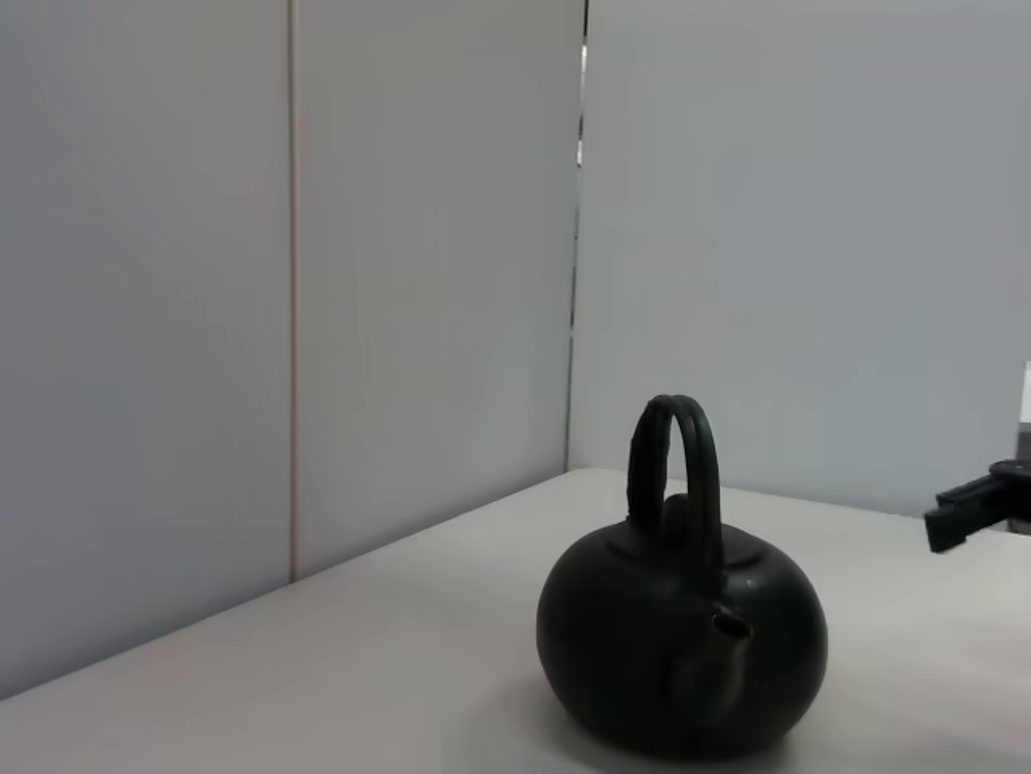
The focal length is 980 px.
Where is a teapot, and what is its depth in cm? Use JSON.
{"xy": [682, 629], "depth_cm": 41.3}
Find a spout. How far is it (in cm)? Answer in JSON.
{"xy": [706, 686], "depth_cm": 41.0}
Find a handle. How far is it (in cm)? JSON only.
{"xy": [696, 531], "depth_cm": 42.9}
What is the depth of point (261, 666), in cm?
52.8
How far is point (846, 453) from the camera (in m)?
0.879
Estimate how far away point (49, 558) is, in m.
0.502
